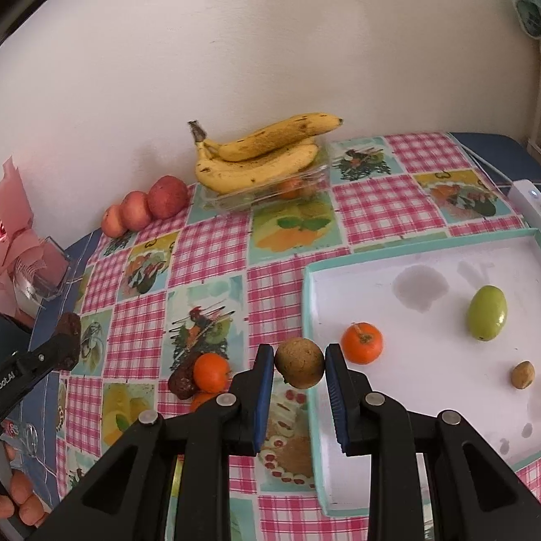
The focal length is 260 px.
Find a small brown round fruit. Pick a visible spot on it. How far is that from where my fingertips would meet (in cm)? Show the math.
Where the fingertips would meet: at (298, 356), depth ≈ 12.9 cm
Small brown round fruit: at (299, 363), depth ≈ 11.4 cm
Ahead = object depth - fingertip depth = 11.4 - 12.9 = -1.5 cm
Right of the fingertips ≈ 0.0 cm
Down from the fingertips ≈ -0.1 cm
Distance = sqrt(ahead^2 + right^2 + down^2) = sqrt((-1.5)^2 + 0.0^2 + (-0.1)^2) = 1.5 cm
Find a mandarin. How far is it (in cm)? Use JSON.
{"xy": [361, 343], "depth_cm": 19.4}
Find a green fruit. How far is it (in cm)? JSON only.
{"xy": [487, 312], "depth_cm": 17.0}
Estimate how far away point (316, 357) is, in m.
0.116
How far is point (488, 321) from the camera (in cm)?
16.8
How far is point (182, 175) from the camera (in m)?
0.434
